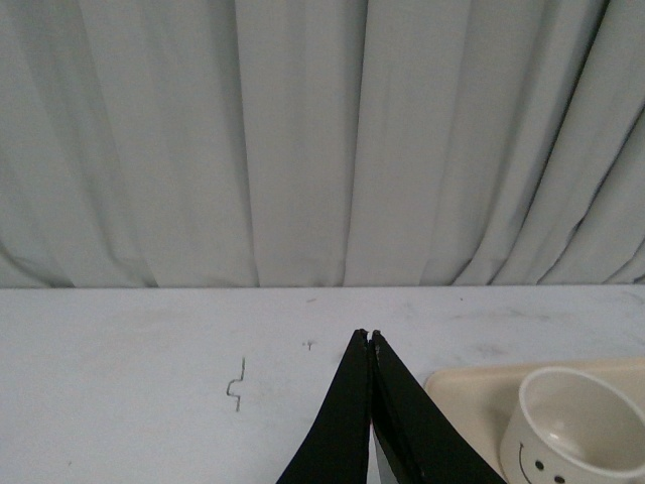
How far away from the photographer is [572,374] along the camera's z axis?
336 millimetres

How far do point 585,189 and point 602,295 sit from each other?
19.5cm

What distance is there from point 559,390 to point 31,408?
0.508 m

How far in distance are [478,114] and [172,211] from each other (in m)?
0.361

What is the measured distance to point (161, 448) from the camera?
1.217ft

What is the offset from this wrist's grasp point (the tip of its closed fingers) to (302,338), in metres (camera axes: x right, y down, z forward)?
(-0.033, 0.089, 0.391)

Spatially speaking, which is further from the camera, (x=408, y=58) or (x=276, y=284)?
(x=276, y=284)

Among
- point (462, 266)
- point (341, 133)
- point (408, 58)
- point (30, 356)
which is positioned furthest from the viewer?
point (462, 266)

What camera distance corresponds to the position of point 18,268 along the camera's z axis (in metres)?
0.538

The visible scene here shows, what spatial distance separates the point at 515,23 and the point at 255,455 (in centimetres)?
47.2

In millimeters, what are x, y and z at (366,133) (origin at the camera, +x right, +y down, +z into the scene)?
(46, -119, 419)

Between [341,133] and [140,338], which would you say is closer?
[341,133]

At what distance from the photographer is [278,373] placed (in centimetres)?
44.8

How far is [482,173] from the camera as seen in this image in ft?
1.551

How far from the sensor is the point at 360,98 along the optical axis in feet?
1.311

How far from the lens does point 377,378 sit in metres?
0.081

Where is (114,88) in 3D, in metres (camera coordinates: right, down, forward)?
(-0.201, -0.155, 0.386)

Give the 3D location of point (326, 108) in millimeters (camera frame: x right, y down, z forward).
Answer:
(3, -141, 406)

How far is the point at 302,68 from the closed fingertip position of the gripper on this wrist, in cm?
34.1

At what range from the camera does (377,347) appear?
0.090 m

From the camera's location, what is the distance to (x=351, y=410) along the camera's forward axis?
0.071 metres

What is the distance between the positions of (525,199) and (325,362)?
0.315 m

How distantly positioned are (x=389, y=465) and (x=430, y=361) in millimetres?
413

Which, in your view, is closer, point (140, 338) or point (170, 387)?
point (170, 387)

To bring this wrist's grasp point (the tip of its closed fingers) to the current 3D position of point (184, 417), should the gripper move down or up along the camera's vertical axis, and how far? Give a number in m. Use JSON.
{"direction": "down", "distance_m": 0.148}

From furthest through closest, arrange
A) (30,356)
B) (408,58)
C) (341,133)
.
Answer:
(30,356)
(341,133)
(408,58)

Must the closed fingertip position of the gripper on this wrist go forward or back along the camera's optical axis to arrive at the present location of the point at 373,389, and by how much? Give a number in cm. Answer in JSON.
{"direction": "back", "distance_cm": 2.1}
